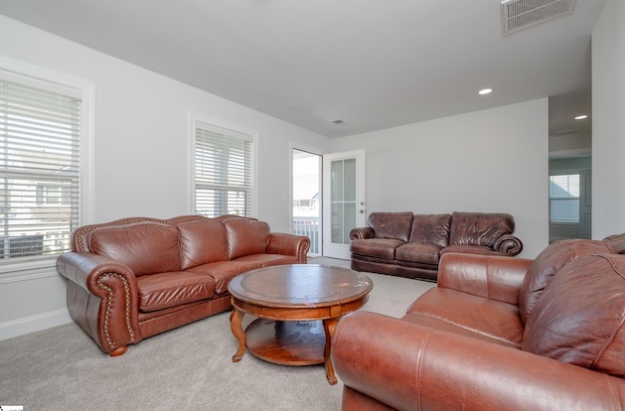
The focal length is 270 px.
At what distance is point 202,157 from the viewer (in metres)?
3.48

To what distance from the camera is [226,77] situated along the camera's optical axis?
3089 mm

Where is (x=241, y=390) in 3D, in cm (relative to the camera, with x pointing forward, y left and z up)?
(148, 39, -104)

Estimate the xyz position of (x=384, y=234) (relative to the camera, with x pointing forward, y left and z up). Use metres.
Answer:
(4.58, -1.24, -0.51)

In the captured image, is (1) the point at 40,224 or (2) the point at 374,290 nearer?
(1) the point at 40,224

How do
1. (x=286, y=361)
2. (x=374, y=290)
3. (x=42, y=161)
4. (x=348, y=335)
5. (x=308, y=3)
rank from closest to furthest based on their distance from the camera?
(x=348, y=335)
(x=286, y=361)
(x=308, y=3)
(x=42, y=161)
(x=374, y=290)

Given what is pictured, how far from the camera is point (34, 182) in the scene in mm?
2281

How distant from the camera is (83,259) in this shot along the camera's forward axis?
194cm

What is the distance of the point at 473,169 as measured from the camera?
426 centimetres

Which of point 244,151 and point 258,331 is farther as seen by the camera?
point 244,151

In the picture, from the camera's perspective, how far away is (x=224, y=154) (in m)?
3.73

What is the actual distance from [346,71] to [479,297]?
2508mm

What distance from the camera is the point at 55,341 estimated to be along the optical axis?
2040mm

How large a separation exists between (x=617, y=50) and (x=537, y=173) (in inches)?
92.7

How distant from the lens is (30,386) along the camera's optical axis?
1.51 meters

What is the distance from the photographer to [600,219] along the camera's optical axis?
220cm

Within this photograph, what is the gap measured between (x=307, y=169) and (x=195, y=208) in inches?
187

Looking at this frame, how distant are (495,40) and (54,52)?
154 inches

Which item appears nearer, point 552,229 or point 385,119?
point 385,119

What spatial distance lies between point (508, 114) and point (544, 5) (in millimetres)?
2300

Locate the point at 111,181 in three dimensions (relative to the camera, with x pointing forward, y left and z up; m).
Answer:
(2.66, 2.01, 0.24)

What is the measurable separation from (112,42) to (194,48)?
706mm

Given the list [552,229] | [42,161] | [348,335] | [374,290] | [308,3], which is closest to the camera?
[348,335]
